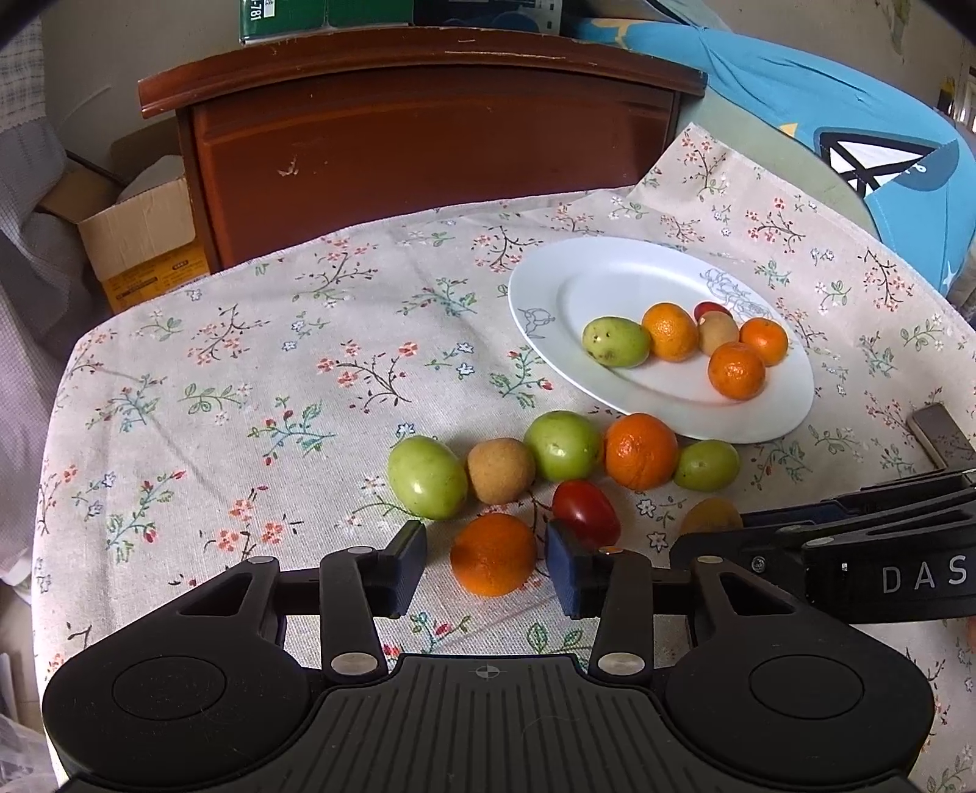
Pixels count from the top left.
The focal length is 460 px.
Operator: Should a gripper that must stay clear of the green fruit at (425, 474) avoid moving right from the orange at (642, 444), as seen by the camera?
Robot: no
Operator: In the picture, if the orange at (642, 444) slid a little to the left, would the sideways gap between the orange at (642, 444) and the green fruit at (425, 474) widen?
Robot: no
